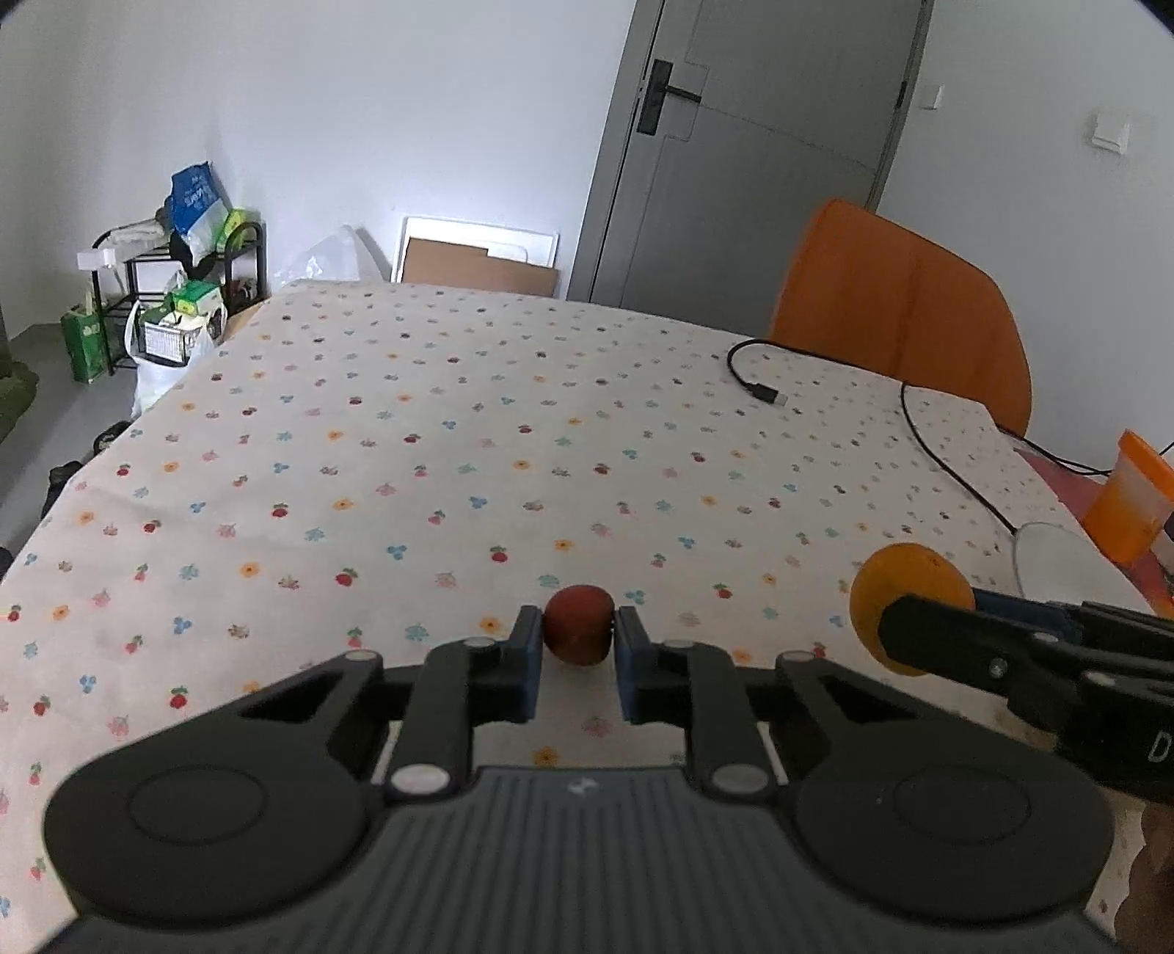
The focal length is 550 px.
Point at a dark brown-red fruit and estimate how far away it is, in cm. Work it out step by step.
Location: (577, 621)
Opposite edges: (575, 664), (580, 585)
Apparent size = √((580 − 575)² + (664 − 585)²) = 79 px
Real size ≈ 2.3 cm
Distance from the camera = focal length × real size / apparent size = 550 × 2.3 / 79 = 16.0 cm
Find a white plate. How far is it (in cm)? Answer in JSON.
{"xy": [1045, 571], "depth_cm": 23.6}
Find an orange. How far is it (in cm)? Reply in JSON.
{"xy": [899, 571], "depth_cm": 14.0}
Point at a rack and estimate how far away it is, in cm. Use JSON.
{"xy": [254, 243], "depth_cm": 132.4}
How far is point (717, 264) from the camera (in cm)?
152.4
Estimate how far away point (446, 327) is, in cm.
34.9
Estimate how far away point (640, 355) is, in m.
0.367
